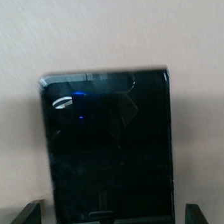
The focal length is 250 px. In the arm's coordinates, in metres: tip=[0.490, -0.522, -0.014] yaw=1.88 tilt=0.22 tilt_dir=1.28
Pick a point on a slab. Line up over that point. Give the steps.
Slab: at (108, 152)
Where the gripper would land: (113, 209)
Gap right in the picture ≈ -0.004 m
Gap up in the picture ≈ 0.044 m
Picture right, in the arm's axes = (cos(yaw), sin(yaw)) = (cos(1.88), sin(1.88)) = (-0.304, 0.953)
Picture up, in the arm's axes = (-sin(yaw), cos(yaw)) = (-0.953, -0.304)
Move = gap right · picture right + gap up · picture up = -0.004 · (-0.304, 0.953) + 0.044 · (-0.953, -0.304) = (-0.041, -0.017) m
Goal = tip + move = (0.490, -0.522) + (-0.041, -0.017) = (0.449, -0.539) m
Distance to move = √((-0.041)² + (-0.017)²) = 0.044 m
Already lined up (within 0.02 m)? 0.044 ≥ 0.02, so no
